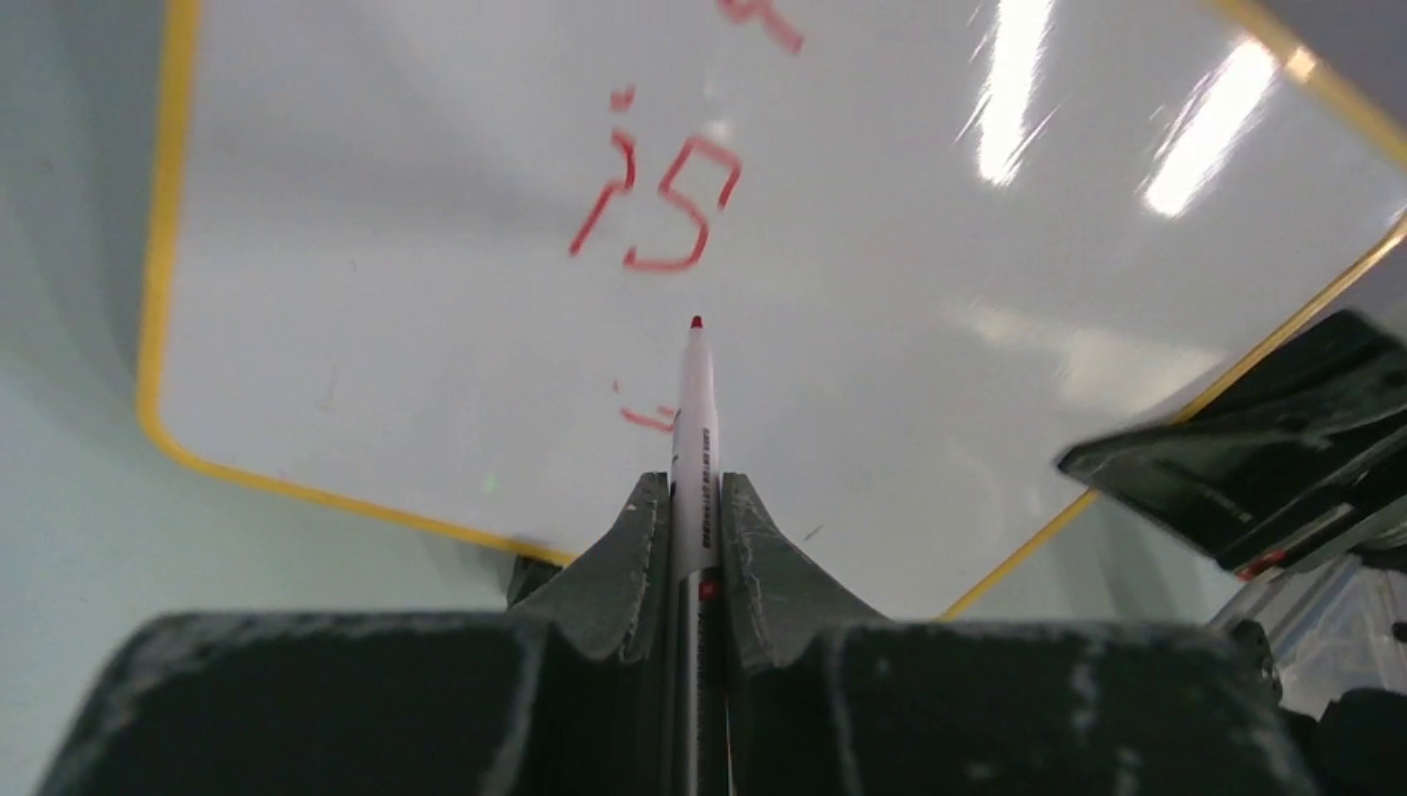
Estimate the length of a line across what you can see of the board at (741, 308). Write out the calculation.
Real size ≈ 38.2 cm
Edges: (146, 308), (1306, 308)
Size in the image = 1306 - 146 = 1160 px
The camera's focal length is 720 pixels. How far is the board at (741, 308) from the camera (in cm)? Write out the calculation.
Depth = focal length × real size / size in the image = 720 × 38.2 / 1160 = 23.7 cm
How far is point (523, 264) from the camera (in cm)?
21.2
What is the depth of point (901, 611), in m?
0.347
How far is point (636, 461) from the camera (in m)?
0.269
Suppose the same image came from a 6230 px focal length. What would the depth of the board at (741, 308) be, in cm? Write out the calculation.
Depth = focal length × real size / size in the image = 6230 × 38.2 / 1160 = 205.2 cm
